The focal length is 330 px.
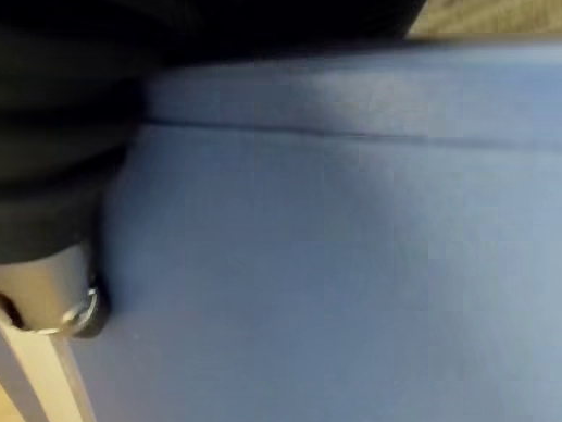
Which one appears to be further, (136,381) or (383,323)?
(136,381)

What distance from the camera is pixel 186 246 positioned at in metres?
0.075

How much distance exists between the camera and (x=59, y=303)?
86mm

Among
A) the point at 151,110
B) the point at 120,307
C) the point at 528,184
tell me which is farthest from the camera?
the point at 120,307

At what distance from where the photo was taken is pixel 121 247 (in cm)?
8.7

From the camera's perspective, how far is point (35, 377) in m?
0.142

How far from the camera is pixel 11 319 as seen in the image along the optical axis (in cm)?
8.6

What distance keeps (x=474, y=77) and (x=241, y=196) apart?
3.9 centimetres

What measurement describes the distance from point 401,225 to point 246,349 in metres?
0.047

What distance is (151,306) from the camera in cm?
8.9

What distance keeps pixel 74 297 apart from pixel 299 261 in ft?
0.229

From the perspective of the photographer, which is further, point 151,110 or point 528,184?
point 151,110

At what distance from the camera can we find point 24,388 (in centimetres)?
18.5

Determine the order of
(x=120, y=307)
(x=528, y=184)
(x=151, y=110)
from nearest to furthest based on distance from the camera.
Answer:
(x=528, y=184), (x=151, y=110), (x=120, y=307)

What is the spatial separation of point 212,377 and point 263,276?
1.60 inches

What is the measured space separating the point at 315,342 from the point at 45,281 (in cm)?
7.0

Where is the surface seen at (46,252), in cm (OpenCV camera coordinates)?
(-5.7, 1.0, 7.3)

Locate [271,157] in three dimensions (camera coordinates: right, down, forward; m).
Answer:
(-0.002, -0.009, 0.059)

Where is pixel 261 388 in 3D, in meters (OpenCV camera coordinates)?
(-0.005, 0.045, 0.080)

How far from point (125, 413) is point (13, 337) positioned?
0.069m

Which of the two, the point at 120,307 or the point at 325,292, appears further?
the point at 120,307

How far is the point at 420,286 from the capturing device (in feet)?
0.178

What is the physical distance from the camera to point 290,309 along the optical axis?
67mm
